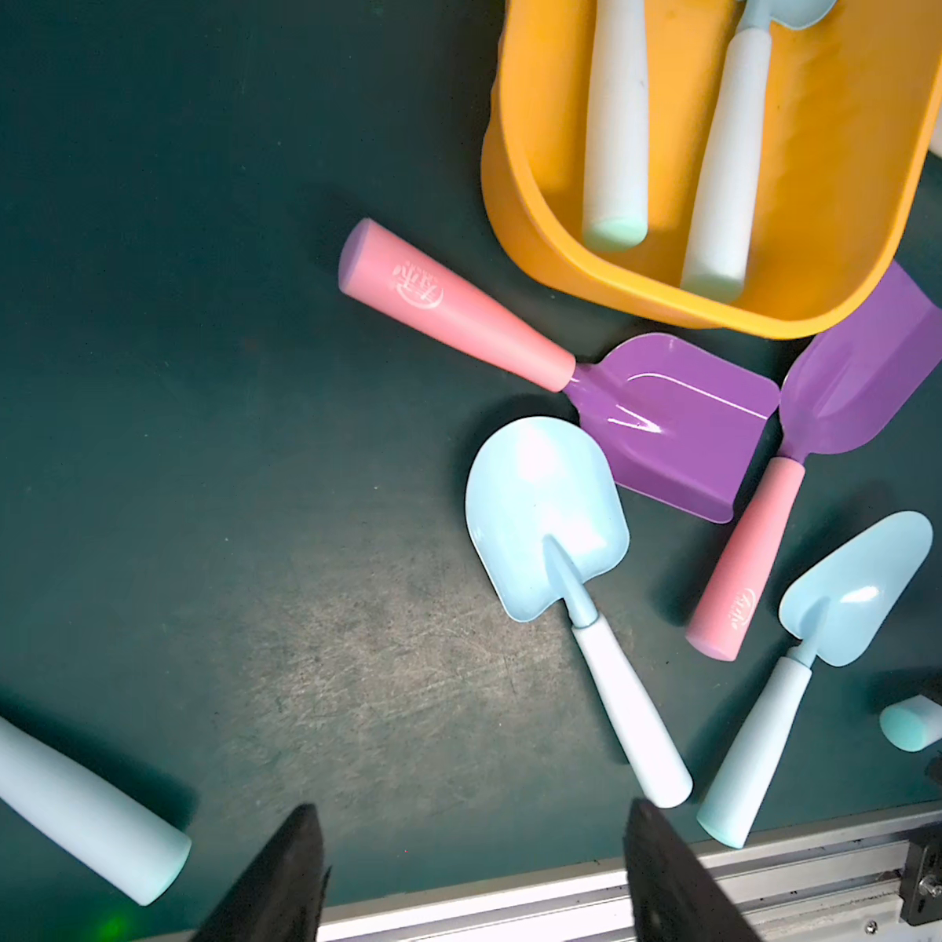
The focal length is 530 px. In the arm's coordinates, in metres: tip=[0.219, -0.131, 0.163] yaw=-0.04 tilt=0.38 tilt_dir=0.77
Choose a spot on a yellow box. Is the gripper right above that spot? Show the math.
Yellow box: at (863, 70)
Where the gripper would land: (386, 547)
Offset right in the picture ≈ 0.197 m
Offset up in the picture ≈ 0.187 m
Picture right, in the arm's axes = (cos(yaw), sin(yaw)) = (cos(-0.04), sin(-0.04)) = (0.999, -0.040)
Picture up, in the arm's axes = (-sin(yaw), cos(yaw)) = (0.040, 0.999)
Move = offset right · picture right + offset up · picture up = 0.197 · (0.999, -0.040) + 0.187 · (0.040, 0.999) = (0.204, 0.179) m
Target = tip + move = (0.219, -0.131) + (0.204, 0.179) = (0.423, 0.048) m
Distance to move = √(0.204² + 0.179²) = 0.271 m
Lined up (within 0.02 m)? 0.271 ≥ 0.02, so no
